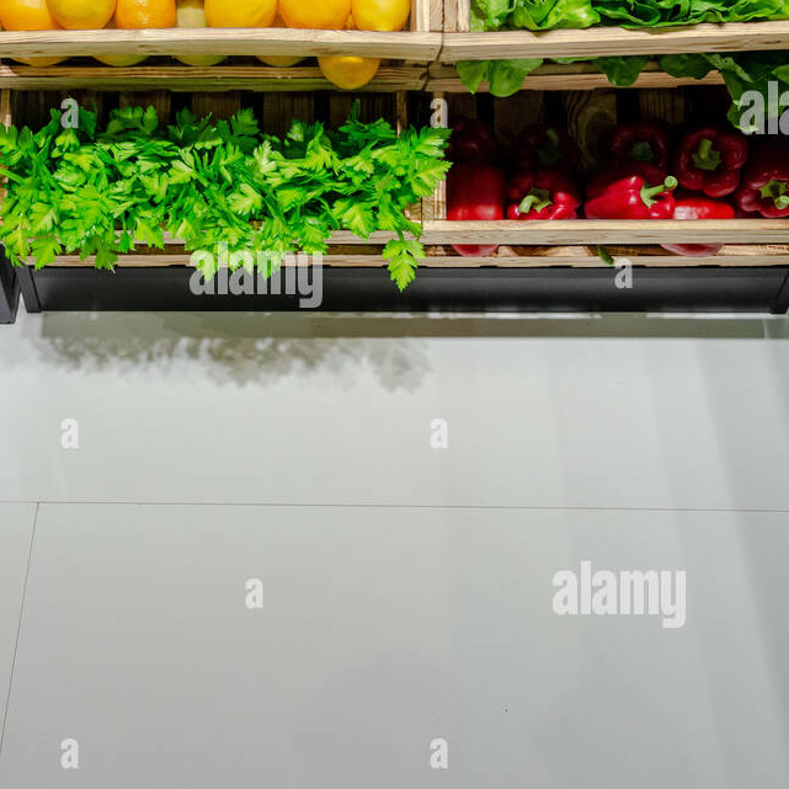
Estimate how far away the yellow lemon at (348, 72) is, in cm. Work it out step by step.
Opposite edges: (318, 63), (379, 65)
Actual span ≈ 11.4 cm
Span in pixels = √((379 - 318)² + (65 - 63)²) = 61 px
Focal length ≈ 1130 px
Depth = focal length × actual span / span in pixels = 1130 × 11.4 / 61 = 211.2 cm
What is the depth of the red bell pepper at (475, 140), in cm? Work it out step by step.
Opposite edges: (446, 151), (498, 151)
Actual span ≈ 11.6 cm
Span in pixels = 498 - 446 = 52 px
Depth = focal length × actual span / span in pixels = 1130 × 11.6 / 52 = 252.1 cm
